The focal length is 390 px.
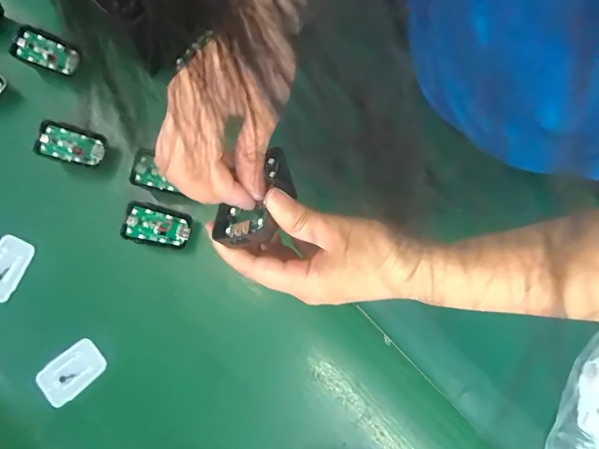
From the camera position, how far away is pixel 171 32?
464 mm

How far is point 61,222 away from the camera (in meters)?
0.668

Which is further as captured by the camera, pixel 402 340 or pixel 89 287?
pixel 89 287

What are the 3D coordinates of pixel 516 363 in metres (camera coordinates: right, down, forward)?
(0.246, 0.158, 0.448)

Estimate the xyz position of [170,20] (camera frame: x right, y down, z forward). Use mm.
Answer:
(-149, -237, 458)

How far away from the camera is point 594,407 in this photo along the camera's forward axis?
1.363 feet

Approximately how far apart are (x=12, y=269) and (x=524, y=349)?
585 mm

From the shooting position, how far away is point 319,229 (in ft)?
0.769

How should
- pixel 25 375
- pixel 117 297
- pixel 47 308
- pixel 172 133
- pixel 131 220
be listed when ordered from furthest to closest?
pixel 117 297 > pixel 47 308 > pixel 25 375 > pixel 131 220 > pixel 172 133

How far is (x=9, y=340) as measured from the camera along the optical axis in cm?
56.8

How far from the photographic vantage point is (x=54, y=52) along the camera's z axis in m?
0.463

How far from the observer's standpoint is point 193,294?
0.748 metres

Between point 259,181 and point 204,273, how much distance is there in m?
0.566

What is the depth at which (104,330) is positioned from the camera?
0.657 metres

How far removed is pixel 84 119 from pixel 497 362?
1.828ft

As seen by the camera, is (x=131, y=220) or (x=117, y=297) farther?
(x=117, y=297)

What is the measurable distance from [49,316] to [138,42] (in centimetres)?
44.4

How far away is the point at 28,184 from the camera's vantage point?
634 millimetres

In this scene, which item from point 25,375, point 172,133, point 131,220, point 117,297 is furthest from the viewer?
point 117,297

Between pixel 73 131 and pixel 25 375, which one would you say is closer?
pixel 73 131

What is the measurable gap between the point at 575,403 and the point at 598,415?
24 mm

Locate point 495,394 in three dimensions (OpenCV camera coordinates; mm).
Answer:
(219, 191, 442)

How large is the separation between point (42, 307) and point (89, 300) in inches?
2.69
